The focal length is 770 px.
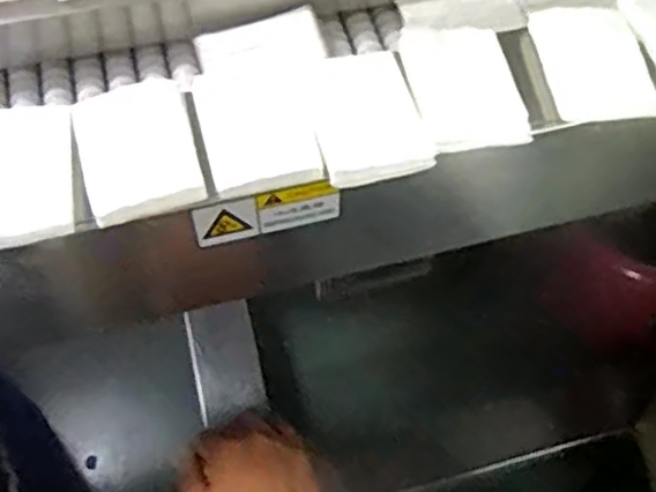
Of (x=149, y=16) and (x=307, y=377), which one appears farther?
(x=307, y=377)

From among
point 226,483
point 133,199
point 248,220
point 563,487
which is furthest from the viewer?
point 563,487

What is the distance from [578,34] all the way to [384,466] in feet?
3.266

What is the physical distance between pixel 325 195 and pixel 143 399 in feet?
3.105

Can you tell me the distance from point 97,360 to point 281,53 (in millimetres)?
954

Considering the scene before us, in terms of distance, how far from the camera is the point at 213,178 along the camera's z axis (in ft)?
1.618

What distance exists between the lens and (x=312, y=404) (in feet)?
4.571

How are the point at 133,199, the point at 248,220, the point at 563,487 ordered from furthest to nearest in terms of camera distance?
the point at 563,487
the point at 248,220
the point at 133,199

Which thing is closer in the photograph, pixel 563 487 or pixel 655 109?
pixel 655 109

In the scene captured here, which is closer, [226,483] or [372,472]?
[226,483]

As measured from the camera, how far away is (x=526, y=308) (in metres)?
1.406

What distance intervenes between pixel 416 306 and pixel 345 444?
274mm

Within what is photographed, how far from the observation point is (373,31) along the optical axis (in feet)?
2.240

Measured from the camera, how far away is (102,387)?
138.1cm

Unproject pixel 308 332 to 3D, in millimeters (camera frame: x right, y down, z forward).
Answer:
(-34, 149, 1361)

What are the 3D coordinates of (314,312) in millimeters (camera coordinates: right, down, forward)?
(-24, 114, 1358)

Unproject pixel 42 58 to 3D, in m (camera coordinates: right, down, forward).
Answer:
(-0.245, -0.161, 0.647)

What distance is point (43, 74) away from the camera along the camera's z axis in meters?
0.645

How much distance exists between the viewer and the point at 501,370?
4.627 feet

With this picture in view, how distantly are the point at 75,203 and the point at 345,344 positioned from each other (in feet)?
3.086

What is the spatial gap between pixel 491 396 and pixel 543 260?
264 mm

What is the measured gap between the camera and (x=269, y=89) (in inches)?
21.86

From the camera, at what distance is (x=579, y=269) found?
1.357m
